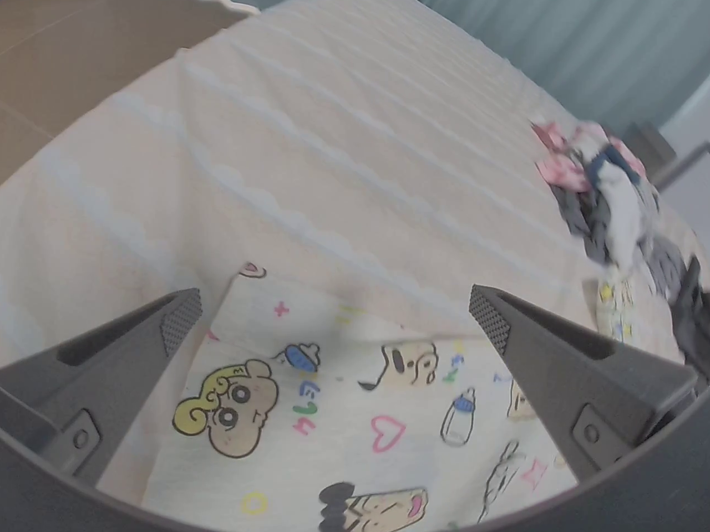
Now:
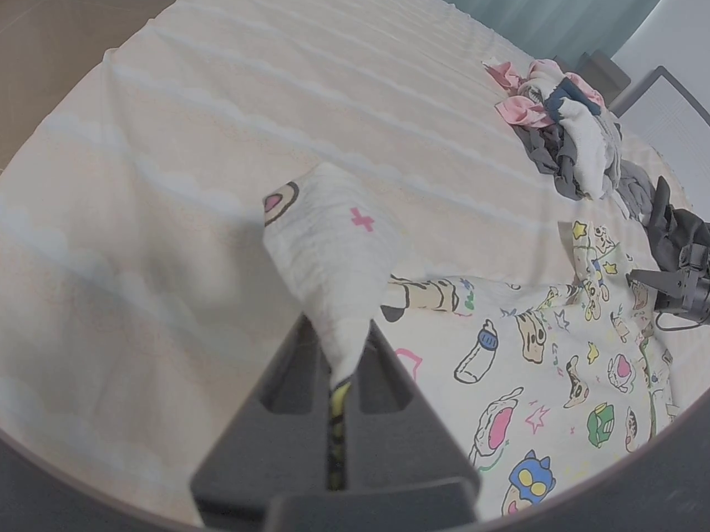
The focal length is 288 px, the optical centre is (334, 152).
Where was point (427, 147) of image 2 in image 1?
[461, 190]
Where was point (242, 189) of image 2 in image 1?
[281, 193]
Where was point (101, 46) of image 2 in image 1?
[173, 44]
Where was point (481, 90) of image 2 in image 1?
[523, 145]
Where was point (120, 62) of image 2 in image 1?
[191, 61]
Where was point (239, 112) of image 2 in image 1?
[291, 124]
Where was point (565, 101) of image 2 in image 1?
[605, 165]
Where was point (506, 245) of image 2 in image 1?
[525, 298]
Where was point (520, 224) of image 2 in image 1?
[543, 280]
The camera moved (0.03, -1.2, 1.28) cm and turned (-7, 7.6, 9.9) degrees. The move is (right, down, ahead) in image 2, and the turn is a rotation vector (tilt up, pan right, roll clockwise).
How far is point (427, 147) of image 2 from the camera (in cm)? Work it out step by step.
In image 1: (461, 190)
Lens distortion: too large to triangulate
Depth ≈ 29.5 cm
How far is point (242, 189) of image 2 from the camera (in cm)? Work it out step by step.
In image 1: (281, 193)
Lens distortion: small
With the camera's turn undone = (281, 193) rotated by (7, -7.6, -9.9) degrees = (246, 170)
Parallax in y = 170 - 189 = -19 px
Pixels from centre = 170 - 152 = 18 px
Depth = (focal length × move down - pixels from centre × move ahead) / parallax = (288 × (-1.2) - 18 × 1.28) / (-19) = (-345.6 - 23.04) / (-19) = -368.64 / (-19) = 19.4 cm
